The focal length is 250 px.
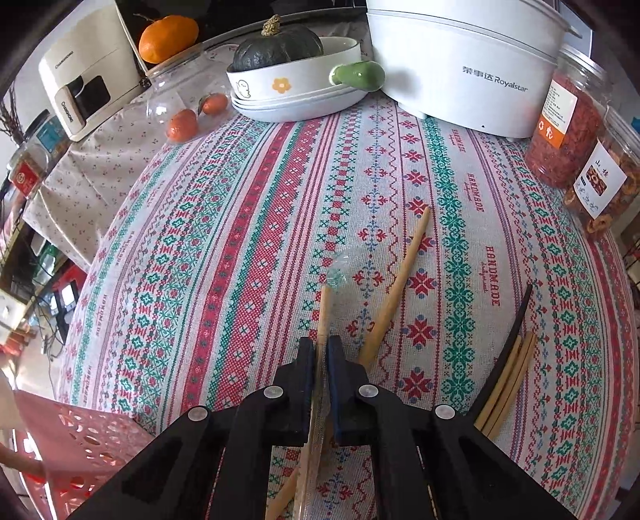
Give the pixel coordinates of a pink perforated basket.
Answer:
(80, 444)

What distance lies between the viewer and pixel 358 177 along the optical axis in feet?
0.56

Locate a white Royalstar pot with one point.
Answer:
(460, 60)

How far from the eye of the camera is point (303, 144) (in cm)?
20.2

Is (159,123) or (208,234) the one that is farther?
(159,123)

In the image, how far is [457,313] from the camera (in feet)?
0.40

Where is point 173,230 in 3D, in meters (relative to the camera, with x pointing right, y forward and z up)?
(-0.127, 0.182, 0.044)

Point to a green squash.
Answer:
(279, 50)

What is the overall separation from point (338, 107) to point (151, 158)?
43.1 centimetres

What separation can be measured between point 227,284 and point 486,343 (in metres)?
0.16

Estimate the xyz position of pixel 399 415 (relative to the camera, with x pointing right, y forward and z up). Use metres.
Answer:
(0.022, 0.060, -0.038)

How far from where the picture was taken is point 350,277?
5.50 inches

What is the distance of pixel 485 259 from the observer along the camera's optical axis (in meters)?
0.13

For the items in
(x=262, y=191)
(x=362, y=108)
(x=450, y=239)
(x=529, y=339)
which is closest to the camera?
(x=529, y=339)

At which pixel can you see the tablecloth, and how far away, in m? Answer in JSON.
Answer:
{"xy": [240, 240], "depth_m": 0.163}

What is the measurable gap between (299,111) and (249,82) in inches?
2.33

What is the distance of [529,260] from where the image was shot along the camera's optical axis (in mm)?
124

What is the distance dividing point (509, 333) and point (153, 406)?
0.744ft

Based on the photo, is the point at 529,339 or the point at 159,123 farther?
the point at 159,123

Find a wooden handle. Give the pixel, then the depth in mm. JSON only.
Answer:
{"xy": [325, 316], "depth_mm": 128}

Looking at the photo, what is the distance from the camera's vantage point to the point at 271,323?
0.444 ft

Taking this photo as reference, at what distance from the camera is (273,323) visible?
0.443 ft

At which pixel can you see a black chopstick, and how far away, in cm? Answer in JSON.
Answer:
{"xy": [516, 324], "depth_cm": 10.8}
